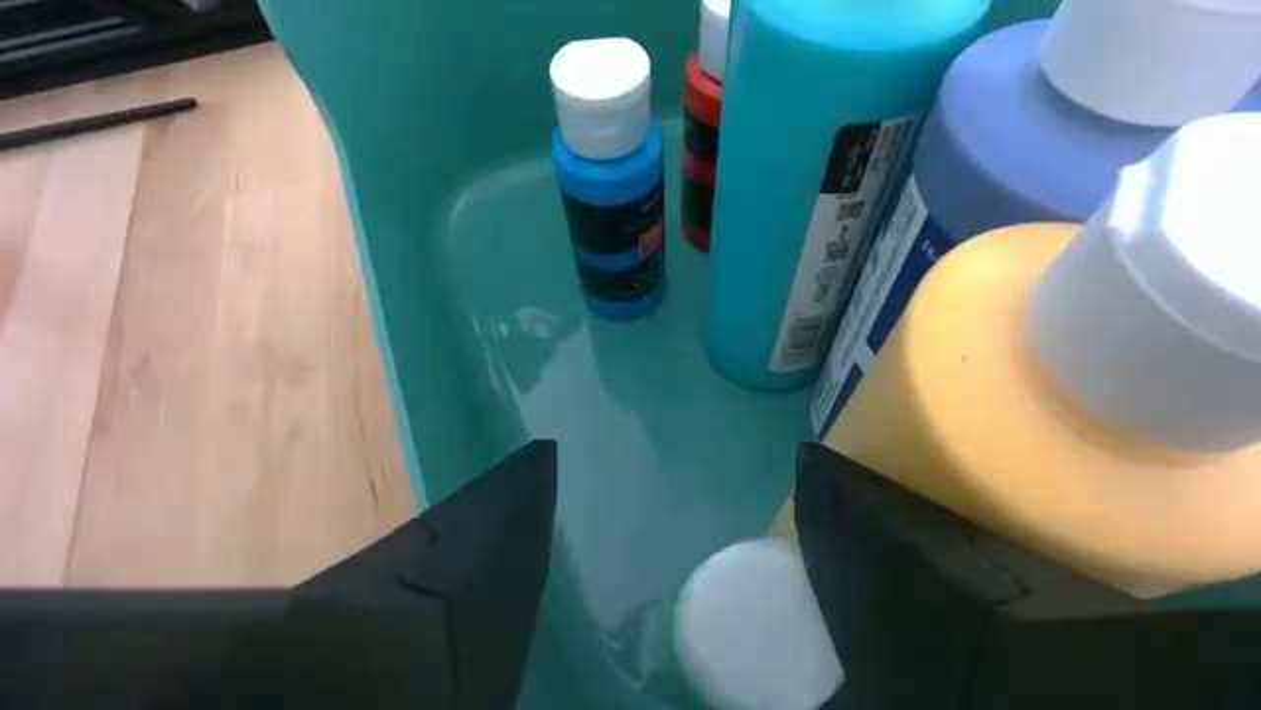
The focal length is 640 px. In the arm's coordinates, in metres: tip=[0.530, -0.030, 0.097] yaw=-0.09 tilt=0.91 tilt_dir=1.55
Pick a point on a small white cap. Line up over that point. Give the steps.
Small white cap: at (749, 622)
Going straight down, the gripper lands at: (690, 591)
Offset right in the picture ~ 0.009 m
Offset up in the picture ~ -0.024 m
Picture right, in the arm's axes = (cos(yaw), sin(yaw)) = (cos(-0.09), sin(-0.09)) = (0.996, -0.090)
Picture up, in the arm's axes = (-sin(yaw), cos(yaw)) = (0.090, 0.996)
Move = offset right * picture right + offset up * picture up = 0.009 * (0.996, -0.090) + (-0.024) * (0.090, 0.996) = (0.007, -0.025) m
Target = tip + move = (0.530, -0.030) + (0.007, -0.025) = (0.537, -0.055) m
Length of the move = sqrt(0.007**2 + (-0.025)**2) = 0.026 m
Lined up to begin with (within 0.02 m)? 0.026 >= 0.02, so no
